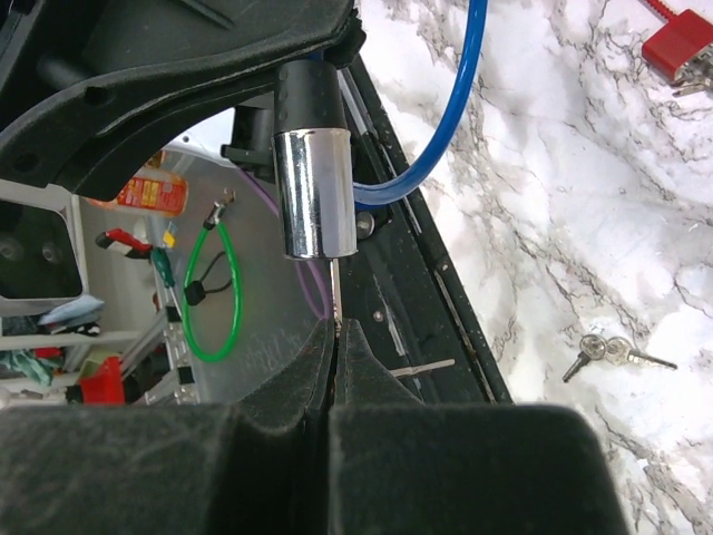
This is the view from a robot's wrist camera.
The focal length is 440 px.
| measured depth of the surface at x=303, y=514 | 0.065 m |
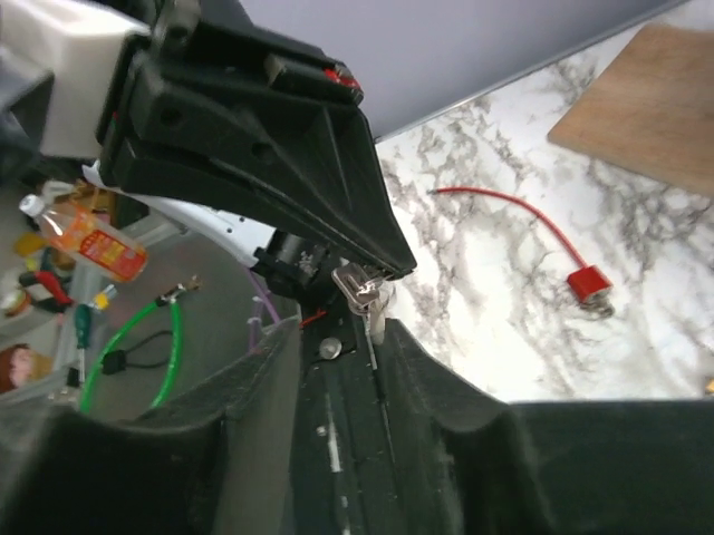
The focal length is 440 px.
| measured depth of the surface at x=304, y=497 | 0.489 m |
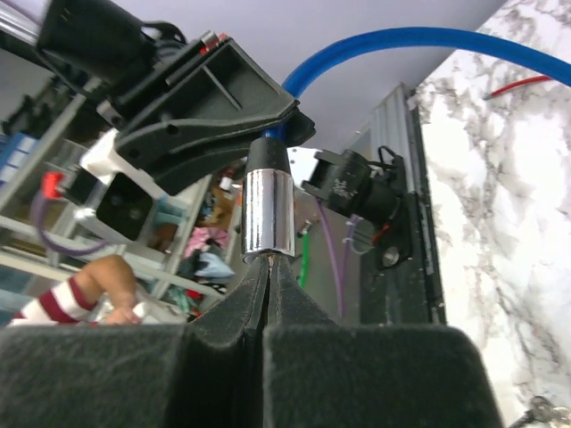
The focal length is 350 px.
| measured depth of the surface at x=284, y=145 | 0.174 m |
